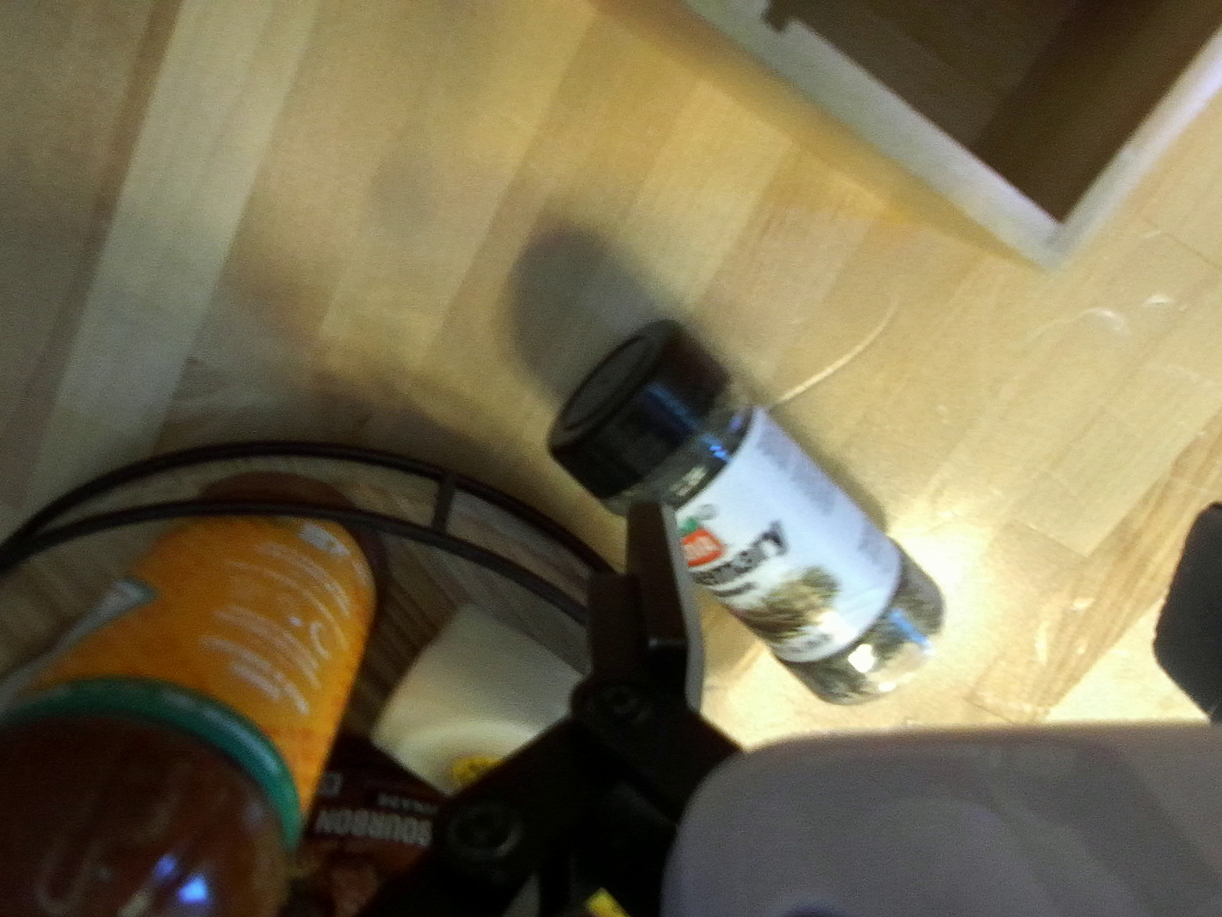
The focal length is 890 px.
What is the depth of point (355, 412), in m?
0.246
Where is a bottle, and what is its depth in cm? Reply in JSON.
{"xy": [118, 807], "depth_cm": 12.9}
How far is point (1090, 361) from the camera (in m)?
0.239
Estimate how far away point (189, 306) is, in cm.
23.3
